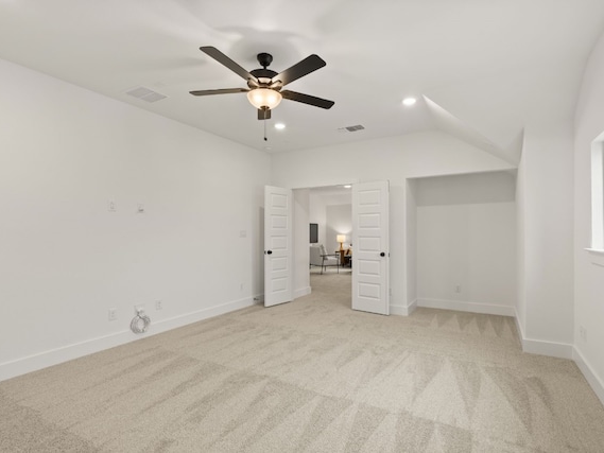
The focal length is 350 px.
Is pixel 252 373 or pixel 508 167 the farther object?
pixel 508 167

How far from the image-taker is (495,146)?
419cm

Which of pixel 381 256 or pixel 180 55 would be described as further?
pixel 381 256

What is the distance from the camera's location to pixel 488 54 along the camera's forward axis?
2958mm

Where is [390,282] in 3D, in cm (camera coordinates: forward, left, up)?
(545, -140, -89)

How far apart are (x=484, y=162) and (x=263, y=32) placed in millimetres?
3529

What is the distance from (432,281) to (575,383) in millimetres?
2983

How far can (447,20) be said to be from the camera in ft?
8.33

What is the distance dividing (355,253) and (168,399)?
362cm

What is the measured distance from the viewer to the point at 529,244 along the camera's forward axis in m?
3.64

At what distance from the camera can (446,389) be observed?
9.26 feet

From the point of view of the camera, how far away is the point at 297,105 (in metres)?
4.21

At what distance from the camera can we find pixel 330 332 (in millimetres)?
4411

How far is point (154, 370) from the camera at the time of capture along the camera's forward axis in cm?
332

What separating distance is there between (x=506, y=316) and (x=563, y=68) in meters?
3.58

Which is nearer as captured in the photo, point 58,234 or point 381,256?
point 58,234

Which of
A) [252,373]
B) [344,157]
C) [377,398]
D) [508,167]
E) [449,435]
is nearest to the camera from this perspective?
[449,435]

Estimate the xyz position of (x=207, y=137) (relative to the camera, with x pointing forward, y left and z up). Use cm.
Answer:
(535, 144, 136)

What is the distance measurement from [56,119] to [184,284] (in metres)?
2.46

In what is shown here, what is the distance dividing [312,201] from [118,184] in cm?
888

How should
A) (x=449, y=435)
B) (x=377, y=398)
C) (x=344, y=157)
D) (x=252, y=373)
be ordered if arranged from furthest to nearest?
(x=344, y=157) > (x=252, y=373) > (x=377, y=398) > (x=449, y=435)

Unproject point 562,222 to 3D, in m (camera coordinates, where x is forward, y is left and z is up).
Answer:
(3.46, -2.68, 0.04)

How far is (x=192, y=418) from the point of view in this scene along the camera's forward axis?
2491 millimetres
